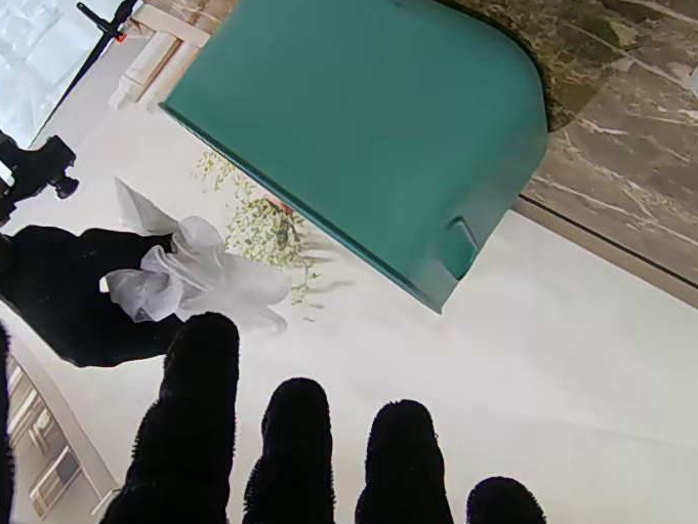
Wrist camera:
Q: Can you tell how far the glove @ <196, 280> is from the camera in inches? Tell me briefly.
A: The estimated depth of the glove @ <196, 280> from the camera is 14.0 in.
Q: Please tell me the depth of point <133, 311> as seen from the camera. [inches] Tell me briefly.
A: The depth of point <133, 311> is 13.7 in.
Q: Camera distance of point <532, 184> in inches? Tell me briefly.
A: Along the camera's viewing axis, point <532, 184> is 21.9 in out.
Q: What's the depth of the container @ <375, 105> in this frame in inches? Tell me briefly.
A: Looking through the camera, the container @ <375, 105> is about 13.4 in away.
